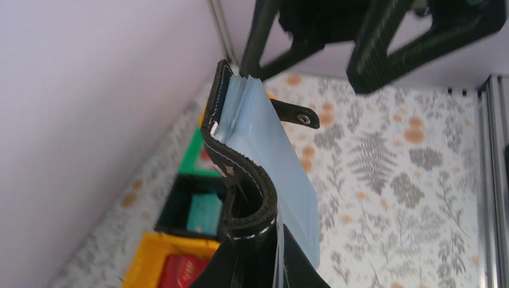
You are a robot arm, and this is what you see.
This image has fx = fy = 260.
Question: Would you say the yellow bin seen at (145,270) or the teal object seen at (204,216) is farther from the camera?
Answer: teal object

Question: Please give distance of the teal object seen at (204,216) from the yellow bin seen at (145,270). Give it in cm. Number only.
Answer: 13.7

